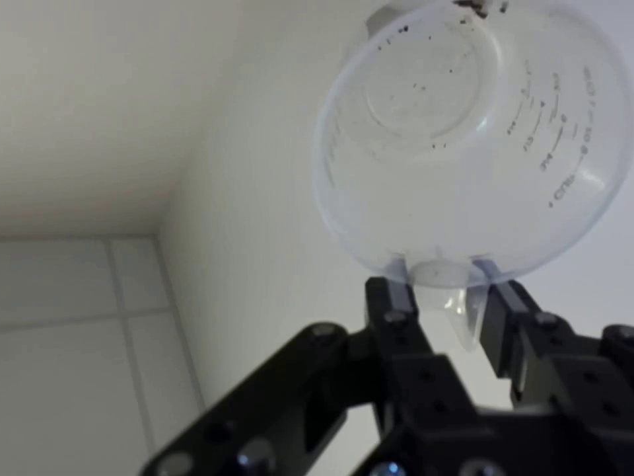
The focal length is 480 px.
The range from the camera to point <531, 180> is 6 in.
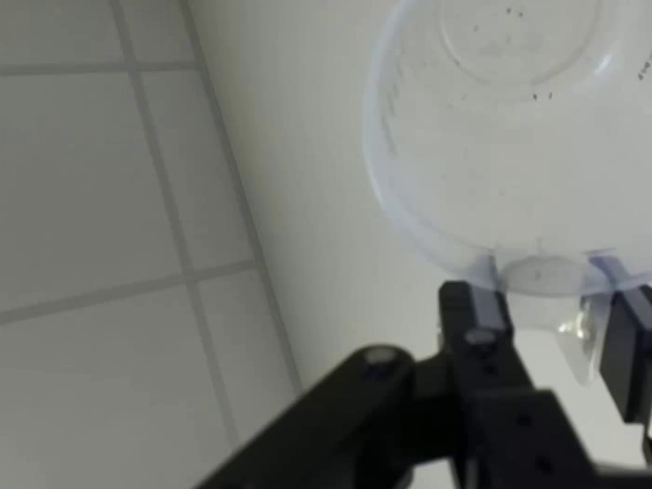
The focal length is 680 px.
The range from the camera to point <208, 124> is 47 in.
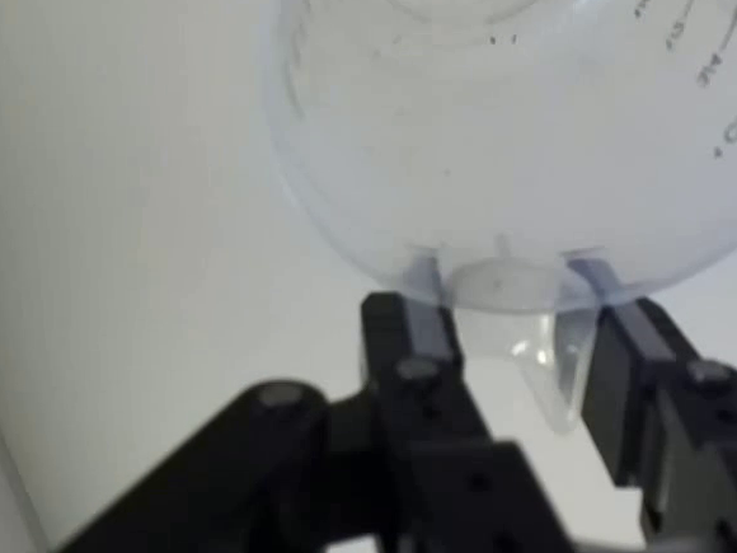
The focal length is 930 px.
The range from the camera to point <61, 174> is 34 in.
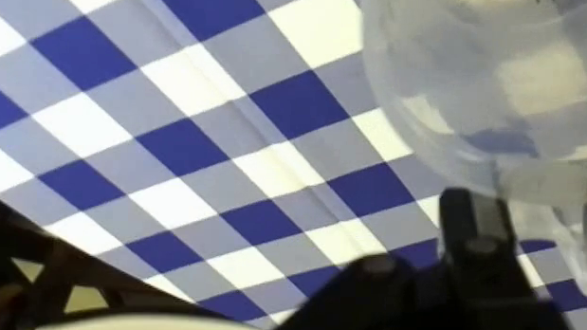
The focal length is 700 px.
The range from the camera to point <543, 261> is 19 in.
